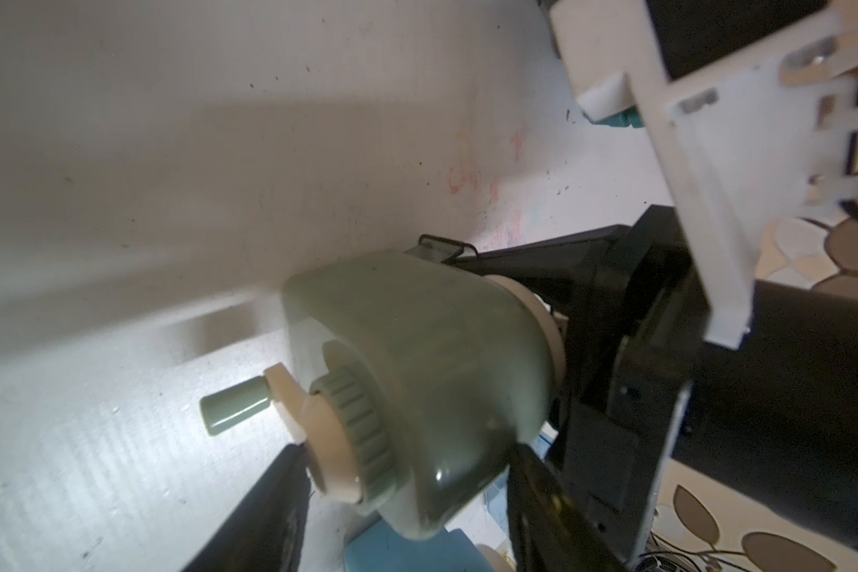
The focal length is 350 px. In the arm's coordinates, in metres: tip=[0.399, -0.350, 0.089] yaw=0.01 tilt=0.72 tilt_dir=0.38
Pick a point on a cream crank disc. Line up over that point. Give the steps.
Cream crank disc: at (335, 438)
Going straight down, the gripper lands at: (407, 462)
Offset right in the image: about -0.020 m
Offset up in the image: about 0.016 m
Image right, in the arm's axes = (cos(yaw), sin(yaw)) = (cos(0.01), sin(0.01)) = (1.000, 0.010)
Image up, in the arm's axes = (-sin(yaw), cos(yaw)) = (-0.010, 1.000)
Move = offset right * image right + offset up * image up = -0.020 * (1.000, 0.010) + 0.016 * (-0.010, 1.000) = (-0.020, 0.016) m
Target = tip + move = (0.399, -0.350) + (-0.020, 0.016) = (0.379, -0.334) m
Length of the move = sqrt((-0.020)^2 + 0.016^2) = 0.026 m
Lined up before moving (within 0.02 m)? 0.026 >= 0.02, so no
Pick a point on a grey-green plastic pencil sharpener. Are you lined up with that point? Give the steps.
Grey-green plastic pencil sharpener: at (422, 356)
Going straight down, the gripper lands at: (407, 462)
Offset right in the image: about 0.001 m
Offset up in the image: about 0.031 m
Image right, in the arm's axes = (cos(yaw), sin(yaw)) = (cos(0.01), sin(0.01)) = (1.000, 0.010)
Image up, in the arm's axes = (-sin(yaw), cos(yaw)) = (-0.010, 1.000)
Move = offset right * image right + offset up * image up = 0.001 * (1.000, 0.010) + 0.031 * (-0.010, 1.000) = (0.001, 0.031) m
Target = tip + move = (0.399, -0.350) + (0.001, 0.031) = (0.400, -0.319) m
Length of the move = sqrt(0.001^2 + 0.031^2) = 0.031 m
Lined up (within 0.02 m)? 0.031 >= 0.02, so no
